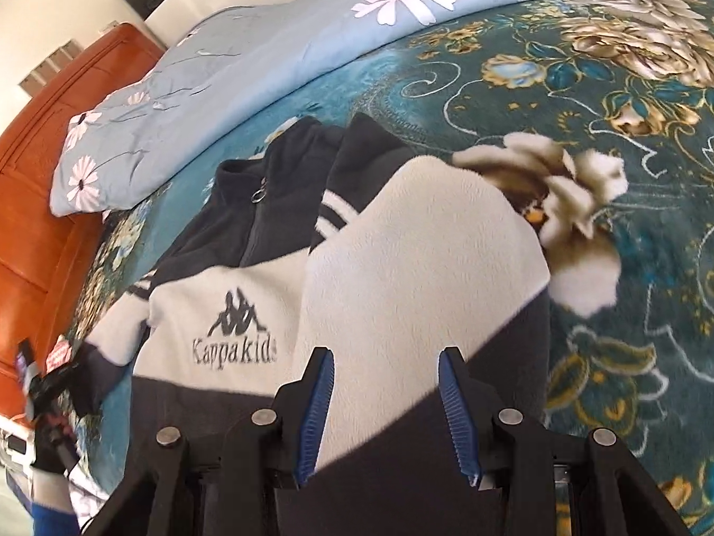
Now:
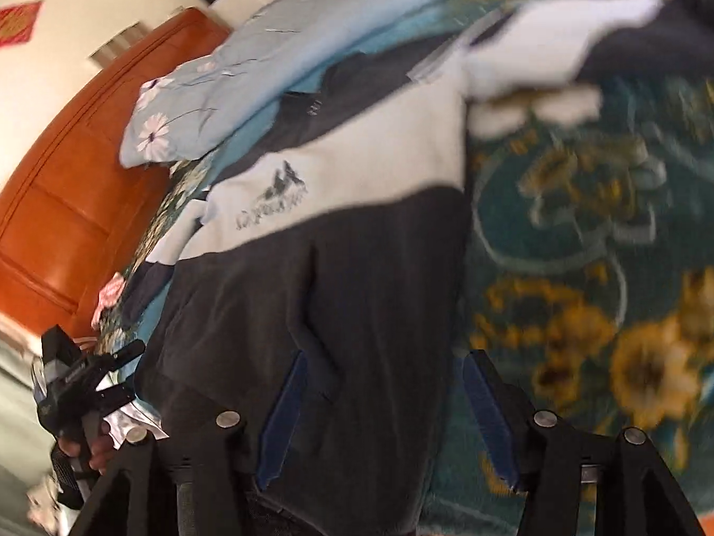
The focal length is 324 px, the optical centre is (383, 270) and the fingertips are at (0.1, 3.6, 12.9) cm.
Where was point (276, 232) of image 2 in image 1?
[246, 394]
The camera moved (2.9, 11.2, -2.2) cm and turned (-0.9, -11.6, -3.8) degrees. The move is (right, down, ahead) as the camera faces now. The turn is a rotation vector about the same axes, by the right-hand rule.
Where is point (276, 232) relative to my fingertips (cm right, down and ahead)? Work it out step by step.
Match in image 1: (246, 394)
Lens distortion: too large to triangulate
Depth ≈ 24.5 cm
Right of the camera ≈ -8.5 cm
Down from the camera ≈ -3.0 cm
From the fingertips = (right, down, depth) - fingertips = (-8.5, -3.0, 24.5) - (0.1, 3.6, 12.9) = (-8.6, -6.6, 11.6) cm
Is that point where the fingertips would close? no
